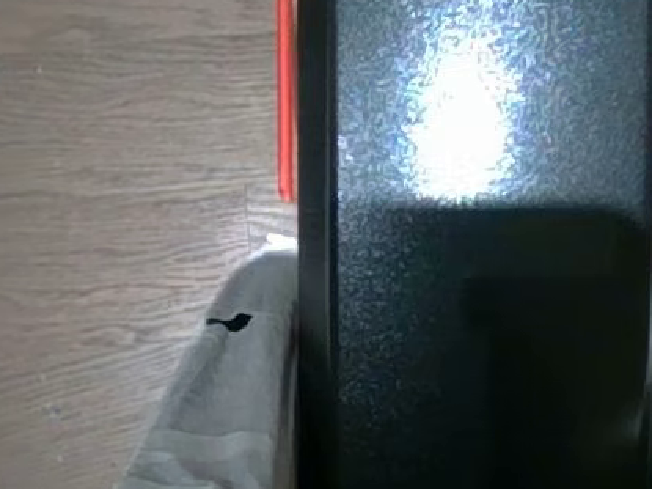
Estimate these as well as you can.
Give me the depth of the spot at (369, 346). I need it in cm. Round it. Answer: ~9 cm.
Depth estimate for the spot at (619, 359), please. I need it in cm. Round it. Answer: ~9 cm.
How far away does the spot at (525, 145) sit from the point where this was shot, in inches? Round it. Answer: ~3 in.
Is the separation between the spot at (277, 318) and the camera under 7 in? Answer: Yep.
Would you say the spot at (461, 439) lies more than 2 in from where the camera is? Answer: Yep.
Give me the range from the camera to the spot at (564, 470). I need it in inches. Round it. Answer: ~3 in.
